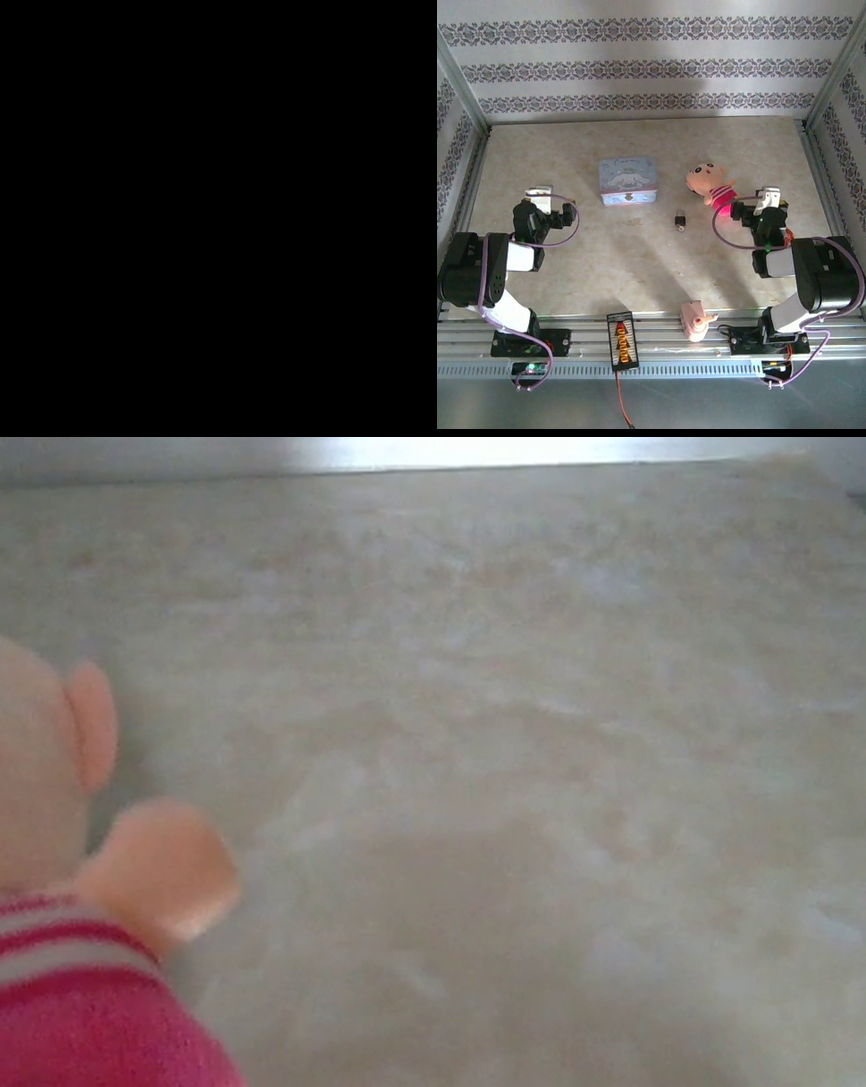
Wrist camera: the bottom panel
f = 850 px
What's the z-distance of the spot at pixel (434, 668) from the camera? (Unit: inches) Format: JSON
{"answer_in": 12.3}
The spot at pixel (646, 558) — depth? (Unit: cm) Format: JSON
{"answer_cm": 37.6}
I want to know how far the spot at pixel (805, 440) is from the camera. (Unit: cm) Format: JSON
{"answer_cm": 45.7}
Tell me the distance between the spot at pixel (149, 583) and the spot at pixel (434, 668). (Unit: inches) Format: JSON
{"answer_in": 5.4}
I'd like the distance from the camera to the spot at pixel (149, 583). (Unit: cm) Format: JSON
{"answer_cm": 36.6}
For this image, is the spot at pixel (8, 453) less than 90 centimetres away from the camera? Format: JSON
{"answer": true}
